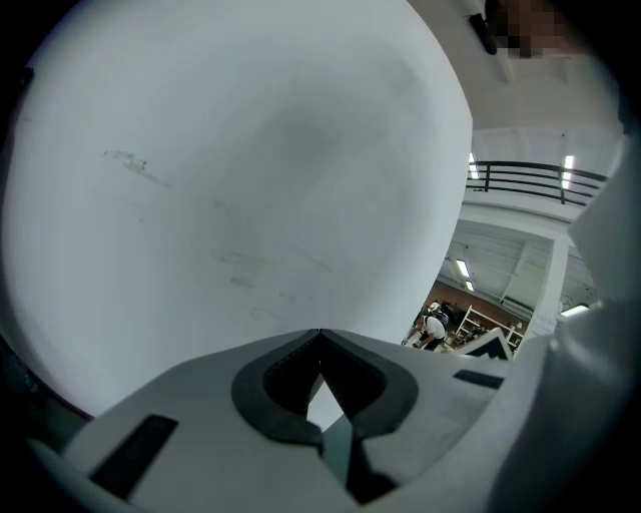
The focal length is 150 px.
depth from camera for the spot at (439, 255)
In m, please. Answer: That's 0.504 meters.
